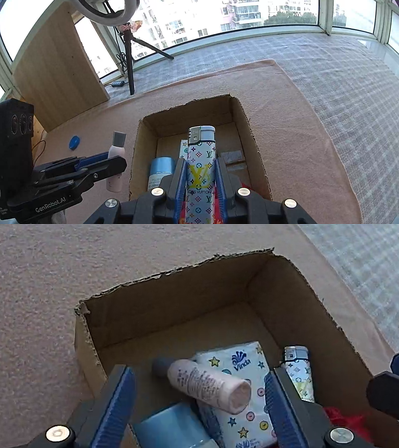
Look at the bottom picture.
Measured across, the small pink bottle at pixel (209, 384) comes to 23 millimetres.
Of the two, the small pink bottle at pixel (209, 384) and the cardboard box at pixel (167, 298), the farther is the cardboard box.
